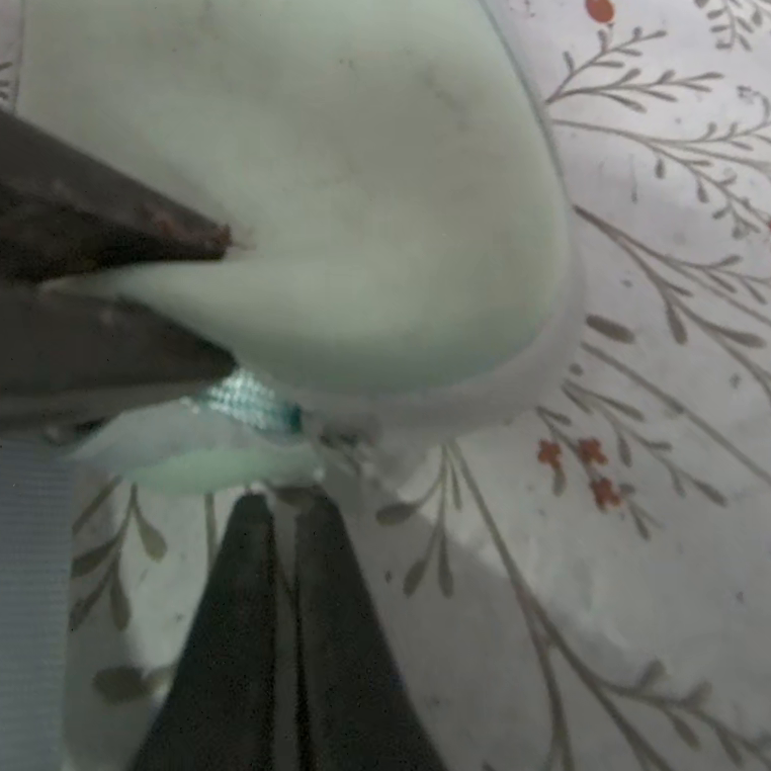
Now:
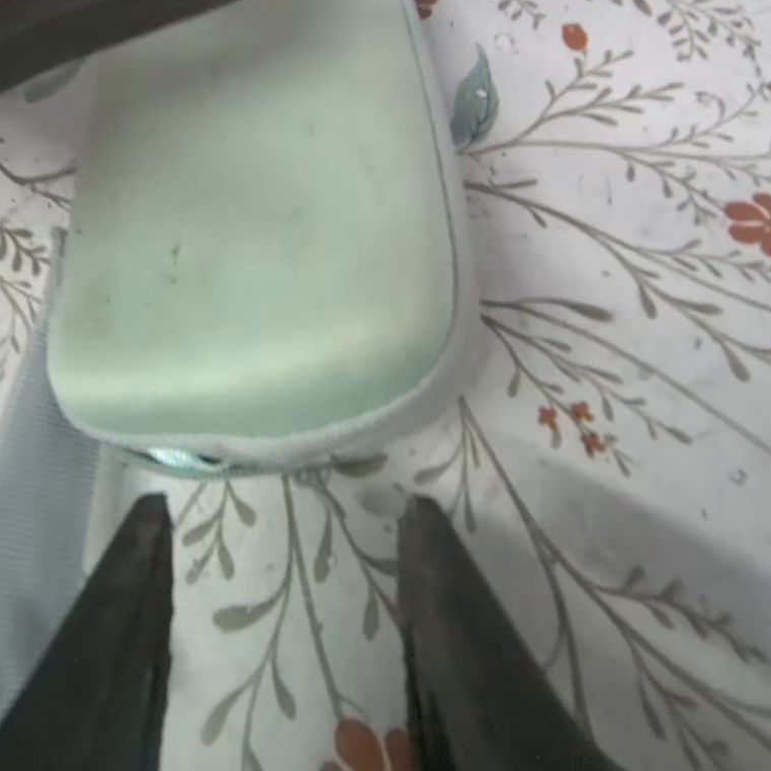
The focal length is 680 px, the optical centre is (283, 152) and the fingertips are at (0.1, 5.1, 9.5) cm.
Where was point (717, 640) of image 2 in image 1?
[755, 768]
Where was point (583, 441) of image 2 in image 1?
[592, 489]
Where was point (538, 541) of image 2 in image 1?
[531, 615]
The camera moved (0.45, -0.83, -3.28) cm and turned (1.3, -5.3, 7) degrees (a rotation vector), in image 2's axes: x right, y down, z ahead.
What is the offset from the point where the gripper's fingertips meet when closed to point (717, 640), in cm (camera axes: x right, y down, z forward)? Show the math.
In image 1: (755, 768)
Lens distortion: small
Without the rotation = (755, 768) rotated by (-1.3, 5.3, -7) degrees = (949, 775)
Parallax in x = 949 - 717 = 232 px
Pixels from centre = 949 - 283 = 666 px
Depth = (focal length × move right - pixels from centre × move ahead) / parallax = (680 × 0.45 - 666 × (-3.28)) / 232 = (306 - (-2184.48)) / 232 = 2490.48 / 232 = 10.7 cm
Right of the camera ≈ 6.9 cm
Down from the camera ≈ 7.2 cm
Offset = (right, down, depth) - fingertips = (6.9, 7.2, 10.7) - (0.1, 5.1, 9.5) = (6.8, 2.1, 1.2) cm
Between the fingers? no
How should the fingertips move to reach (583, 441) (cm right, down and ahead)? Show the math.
In image 1: (592, 489)
Lens distortion: small
Without the rotation = (592, 489) rotated by (-1.3, 5.3, -7) degrees = (719, 480)
Parallax in x = 719 - 583 = 136 px
Pixels from centre = 719 - 283 = 436 px
Depth = (focal length × move right - pixels from centre × move ahead) / parallax = (680 × 0.45 - 436 × (-3.28)) / 136 = (306 - (-1430.08)) / 136 = 1736.08 / 136 = 12.8 cm
Right of the camera ≈ 5.7 cm
Down from the camera ≈ 5.1 cm
Offset = (right, down, depth) - fingertips = (5.7, 5.1, 12.8) - (0.1, 5.1, 9.5) = (5.6, 0.0, 3.3) cm
Between the fingers? no
